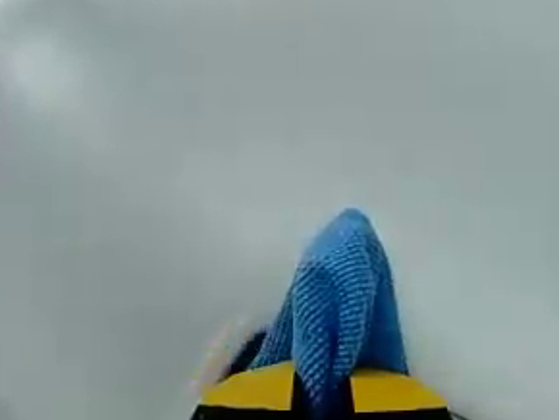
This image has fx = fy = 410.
Estimate the camera's range to the point at (137, 255). Measure in metres. 0.179 m
What's the length of the vector from the point at (413, 197) to the point at (255, 33) (metres)? 0.125 m
Guess how far the point at (255, 33) is from the lens. Measure in metres. 0.205 m
How far off is the point at (303, 266) from whoever took this picture (metres)? 0.106 m
What's the range from the camera to the point at (114, 243) (metres)? 0.185 m
what is the distance from camera to the point at (159, 85) minus the distance to the point at (218, 241)
Measure in metres. 0.045 m
Estimate the distance that separates the point at (303, 266) and the point at (137, 255). Measure in metres. 0.102 m
